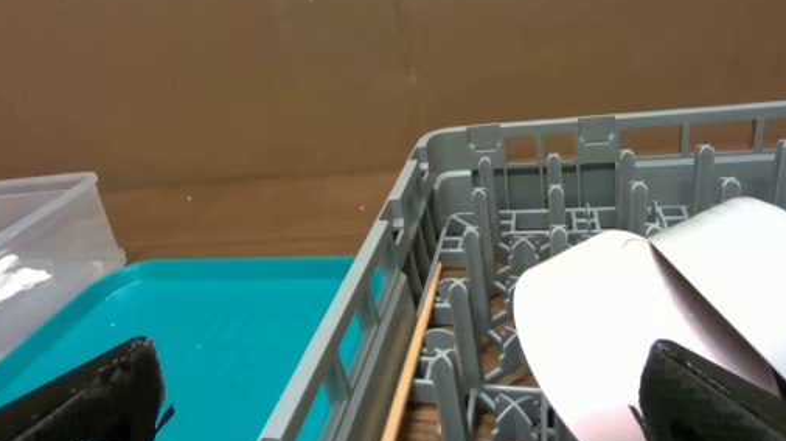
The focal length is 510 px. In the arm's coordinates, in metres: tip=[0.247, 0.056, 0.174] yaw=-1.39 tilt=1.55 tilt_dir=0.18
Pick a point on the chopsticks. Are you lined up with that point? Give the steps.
Chopsticks: at (412, 354)
Going straight down, the gripper lands: below the image
Error right in the image ≈ -0.023 m
Error up in the image ≈ 0.177 m
Image right, in the arm's axes = (cos(yaw), sin(yaw)) = (cos(-1.39), sin(-1.39)) = (0.180, -0.984)
Image up, in the arm's axes = (-sin(yaw), cos(yaw)) = (0.984, 0.180)
Move = error right × image right + error up × image up = -0.023 × (0.180, -0.984) + 0.177 × (0.984, 0.180) = (0.170, 0.054) m
Target = tip + move = (0.247, 0.056) + (0.170, 0.054) = (0.417, 0.110) m
Distance to move = √(0.170² + 0.054²) = 0.178 m
Lined up (within 0.02 m)? 0.178 ≥ 0.02, so no
